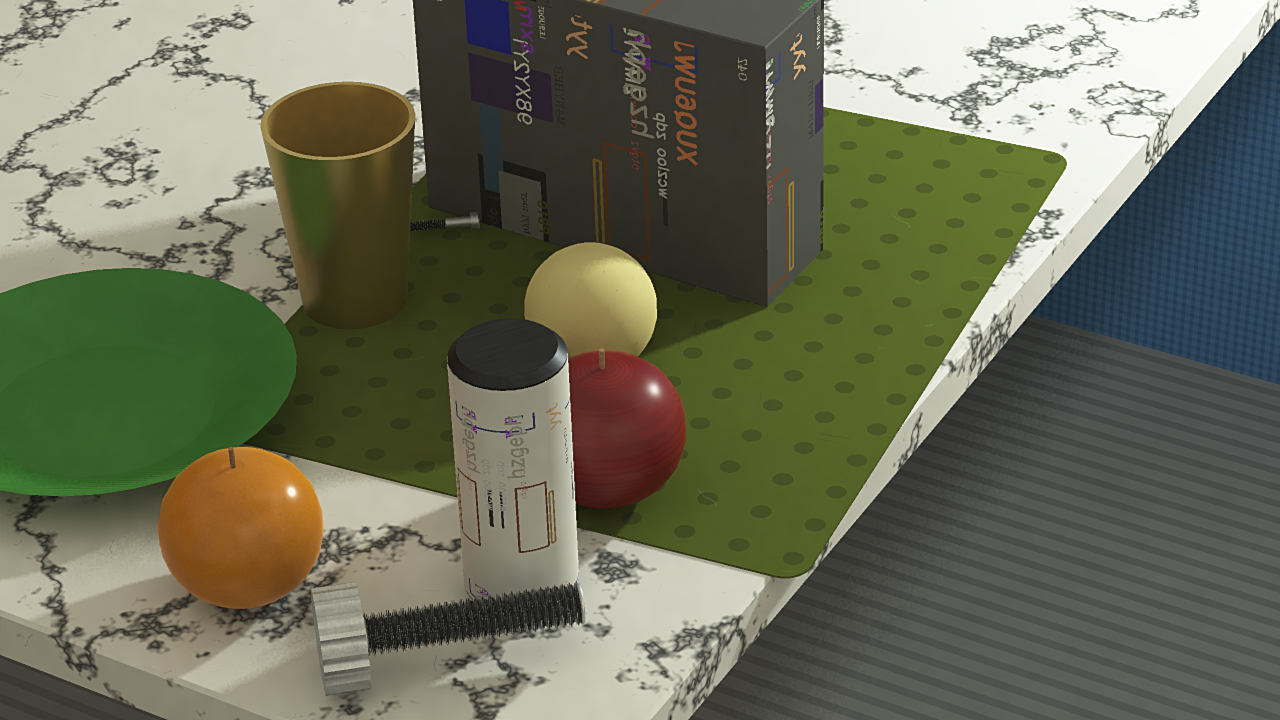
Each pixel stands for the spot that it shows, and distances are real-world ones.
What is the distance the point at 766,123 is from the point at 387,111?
19.8 centimetres

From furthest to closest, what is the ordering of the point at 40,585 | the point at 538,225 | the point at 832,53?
the point at 832,53 > the point at 538,225 > the point at 40,585

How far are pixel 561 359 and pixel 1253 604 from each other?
144.9 cm

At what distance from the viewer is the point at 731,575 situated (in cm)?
149.1

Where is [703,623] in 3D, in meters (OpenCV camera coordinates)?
(0.029, 0.120, 1.463)

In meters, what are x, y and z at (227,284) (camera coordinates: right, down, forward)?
(-0.213, -0.039, 1.660)

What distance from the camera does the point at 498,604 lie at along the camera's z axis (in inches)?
56.31

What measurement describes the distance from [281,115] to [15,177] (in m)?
0.23

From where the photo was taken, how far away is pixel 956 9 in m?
1.93

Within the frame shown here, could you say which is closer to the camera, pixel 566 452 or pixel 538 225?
pixel 566 452

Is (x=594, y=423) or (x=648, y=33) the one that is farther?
(x=648, y=33)

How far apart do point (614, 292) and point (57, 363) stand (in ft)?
0.96

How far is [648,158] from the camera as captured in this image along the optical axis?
5.448 feet

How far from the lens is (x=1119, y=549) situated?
2.80m

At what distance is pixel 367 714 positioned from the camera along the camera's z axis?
4.652 ft

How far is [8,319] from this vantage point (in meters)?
1.65

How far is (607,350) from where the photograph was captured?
1.53 m
